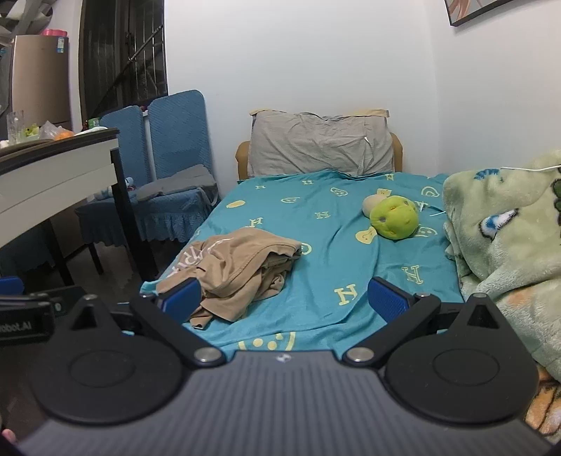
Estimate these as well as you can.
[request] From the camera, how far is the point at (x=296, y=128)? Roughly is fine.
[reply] Depth: 46 in.
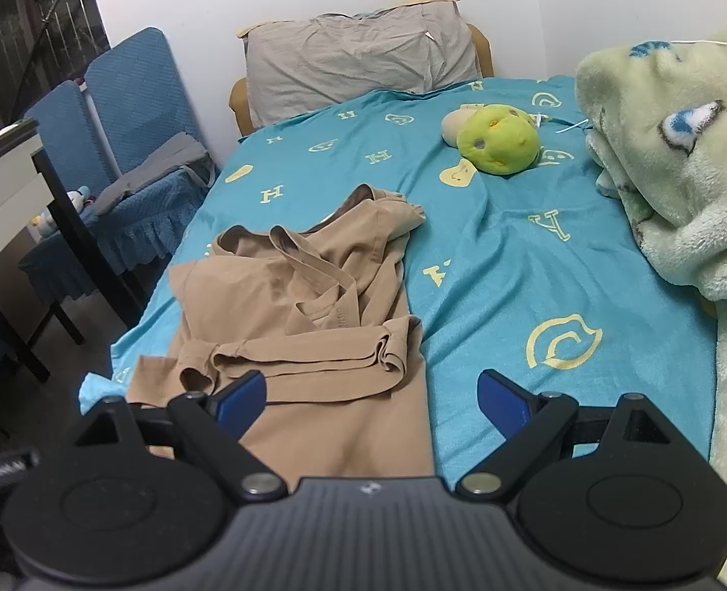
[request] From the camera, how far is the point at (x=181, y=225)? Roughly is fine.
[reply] Depth: 39 in.
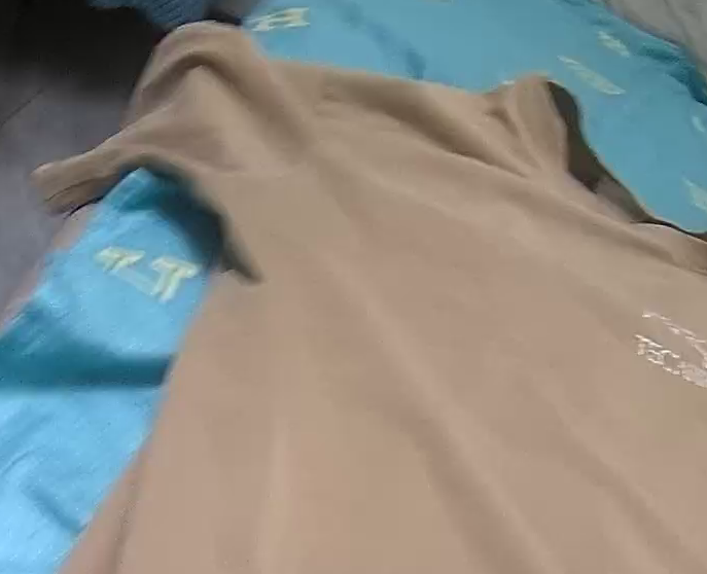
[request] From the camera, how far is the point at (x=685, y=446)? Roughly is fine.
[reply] Depth: 13 in.
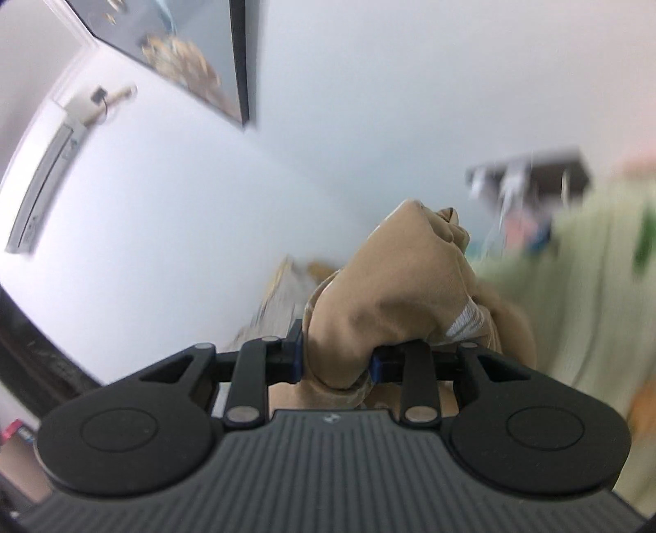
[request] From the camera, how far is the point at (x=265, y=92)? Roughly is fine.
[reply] Depth: 28 in.
